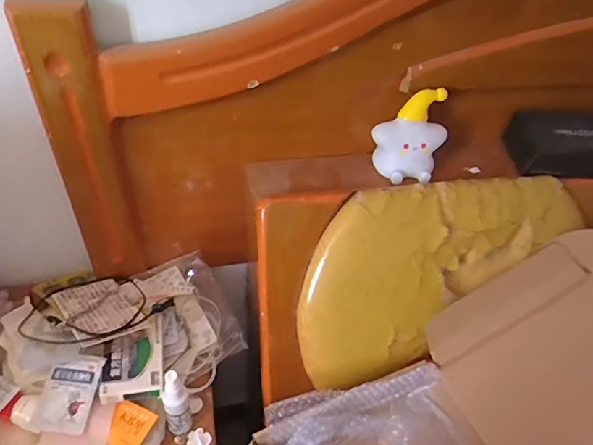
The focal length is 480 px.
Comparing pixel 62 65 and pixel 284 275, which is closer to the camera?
pixel 62 65

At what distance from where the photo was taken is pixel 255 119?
0.762 m

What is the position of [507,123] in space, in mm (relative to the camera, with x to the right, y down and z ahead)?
(348, -163, 778)

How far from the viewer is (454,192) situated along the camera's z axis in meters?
0.691

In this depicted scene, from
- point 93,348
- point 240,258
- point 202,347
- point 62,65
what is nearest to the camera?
point 62,65

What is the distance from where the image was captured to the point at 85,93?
588 mm

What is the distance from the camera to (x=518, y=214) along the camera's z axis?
29.17 inches

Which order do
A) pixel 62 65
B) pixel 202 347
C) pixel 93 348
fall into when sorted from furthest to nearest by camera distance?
pixel 202 347 > pixel 93 348 > pixel 62 65

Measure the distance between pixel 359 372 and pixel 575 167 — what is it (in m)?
0.508

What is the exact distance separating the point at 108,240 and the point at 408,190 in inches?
18.45

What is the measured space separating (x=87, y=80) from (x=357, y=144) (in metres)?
0.411

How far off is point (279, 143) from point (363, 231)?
0.235 m

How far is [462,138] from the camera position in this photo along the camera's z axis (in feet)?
2.607

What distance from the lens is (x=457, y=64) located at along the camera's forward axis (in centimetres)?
91.8

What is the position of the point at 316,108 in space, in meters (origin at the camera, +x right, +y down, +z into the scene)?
(0.031, -0.179, 0.749)

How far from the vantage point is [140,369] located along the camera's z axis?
2.077 ft

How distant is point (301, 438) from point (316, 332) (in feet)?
0.473

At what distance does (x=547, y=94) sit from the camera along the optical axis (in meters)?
0.817

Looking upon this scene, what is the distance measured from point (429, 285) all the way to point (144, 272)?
0.464 m

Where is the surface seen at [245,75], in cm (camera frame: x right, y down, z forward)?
(-6.6, -18.9, 61.5)

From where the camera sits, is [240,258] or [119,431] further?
[240,258]

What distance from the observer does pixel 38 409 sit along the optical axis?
1.994ft
